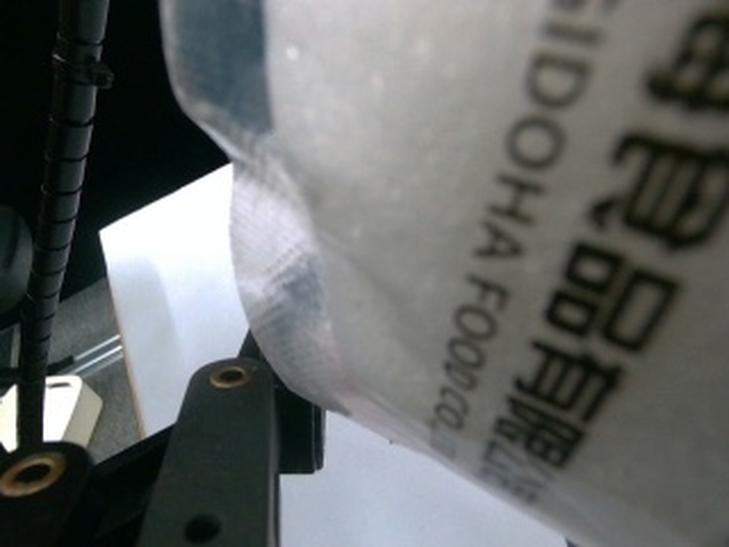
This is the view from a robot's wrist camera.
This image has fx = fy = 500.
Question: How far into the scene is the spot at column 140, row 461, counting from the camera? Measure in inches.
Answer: 3.1 in.

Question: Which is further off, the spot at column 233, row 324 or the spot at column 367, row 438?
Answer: The spot at column 233, row 324.

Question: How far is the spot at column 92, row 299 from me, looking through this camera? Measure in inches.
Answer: 53.7 in.

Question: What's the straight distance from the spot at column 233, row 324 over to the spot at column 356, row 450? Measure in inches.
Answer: 4.2 in.

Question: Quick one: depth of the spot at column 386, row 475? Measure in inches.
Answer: 8.0 in.

